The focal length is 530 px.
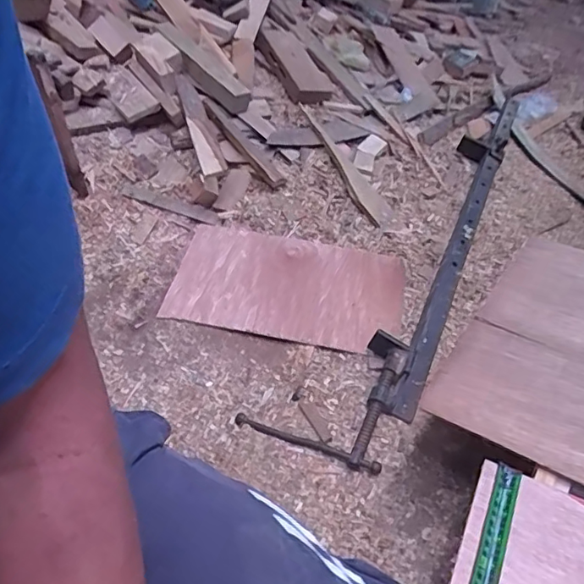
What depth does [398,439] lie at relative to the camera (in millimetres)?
773

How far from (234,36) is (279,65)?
0.158 m

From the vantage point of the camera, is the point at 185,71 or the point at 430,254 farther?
the point at 185,71

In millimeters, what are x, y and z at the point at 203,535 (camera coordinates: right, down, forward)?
(-60, 165, 360)

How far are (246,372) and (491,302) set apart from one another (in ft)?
1.292

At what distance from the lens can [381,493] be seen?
2.340 ft

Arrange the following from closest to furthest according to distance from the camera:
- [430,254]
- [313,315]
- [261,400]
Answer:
[261,400] < [313,315] < [430,254]

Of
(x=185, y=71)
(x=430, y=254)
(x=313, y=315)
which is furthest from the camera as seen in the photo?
(x=185, y=71)

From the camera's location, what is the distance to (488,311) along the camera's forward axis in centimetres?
71.7

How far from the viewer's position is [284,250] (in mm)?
1054

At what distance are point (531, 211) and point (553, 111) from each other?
0.674 metres

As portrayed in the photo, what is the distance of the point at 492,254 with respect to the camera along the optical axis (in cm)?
109.9

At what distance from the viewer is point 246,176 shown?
3.823ft

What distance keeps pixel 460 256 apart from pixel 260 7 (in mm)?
930

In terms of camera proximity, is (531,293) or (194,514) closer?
(194,514)

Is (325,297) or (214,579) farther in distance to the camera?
(325,297)

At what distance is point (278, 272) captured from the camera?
101.0 centimetres

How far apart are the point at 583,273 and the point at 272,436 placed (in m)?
0.505

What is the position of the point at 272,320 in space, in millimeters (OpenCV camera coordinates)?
(-35, 50, 935)

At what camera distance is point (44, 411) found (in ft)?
0.805

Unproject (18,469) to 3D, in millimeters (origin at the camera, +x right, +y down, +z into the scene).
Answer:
(-126, 82, 245)

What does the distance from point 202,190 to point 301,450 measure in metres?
0.616

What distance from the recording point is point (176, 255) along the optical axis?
105.5cm
